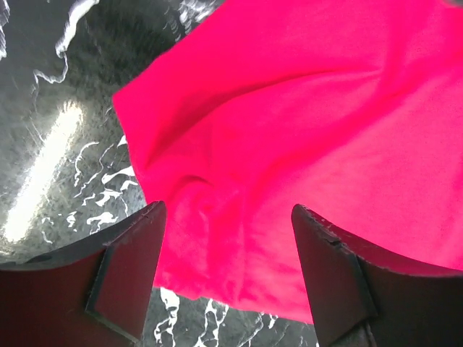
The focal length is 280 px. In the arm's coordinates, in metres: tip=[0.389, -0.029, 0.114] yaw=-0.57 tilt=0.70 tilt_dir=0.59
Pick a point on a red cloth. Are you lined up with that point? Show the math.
Red cloth: pixel (322, 105)
Where the gripper would land if lowered vertically: (189, 169)
Gap right in the picture ≈ 0.131 m
Gap up in the picture ≈ 0.059 m
Picture right, in the arm's axes = (cos(yaw), sin(yaw)) = (cos(-0.57), sin(-0.57)) = (0.842, -0.540)
Picture up, in the arm's axes = (-sin(yaw), cos(yaw)) = (0.540, 0.842)
Move = gap right · picture right + gap up · picture up = 0.131 · (0.842, -0.540) + 0.059 · (0.540, 0.842) = (0.142, -0.021) m
Goal = tip + move = (0.389, -0.029) + (0.142, -0.021) = (0.531, -0.050) m
Length of the move = √(0.142² + (-0.021)²) = 0.144 m
Lined up (within 0.02 m)? 0.144 ≥ 0.02, so no
